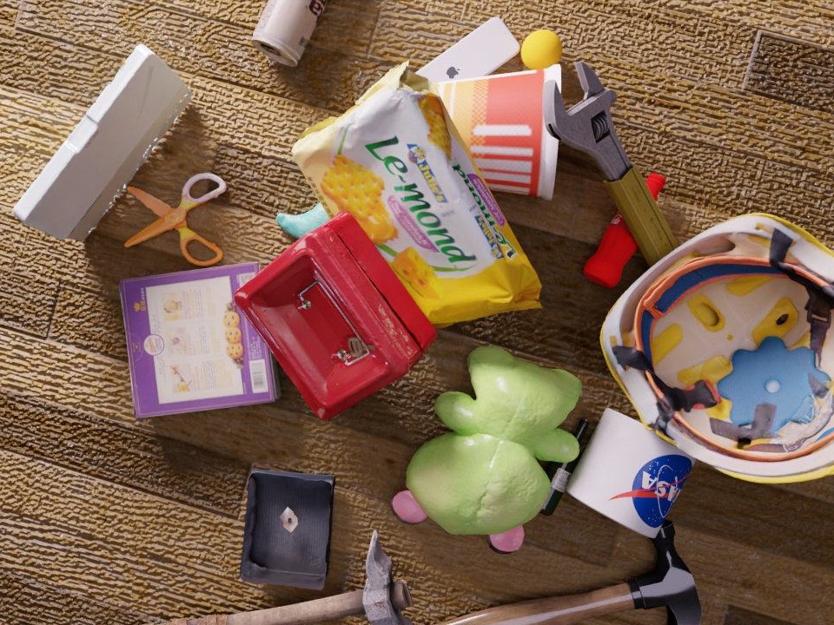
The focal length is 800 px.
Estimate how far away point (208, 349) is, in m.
0.798
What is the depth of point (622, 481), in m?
0.724
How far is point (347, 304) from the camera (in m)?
0.707
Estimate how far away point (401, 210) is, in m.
0.702
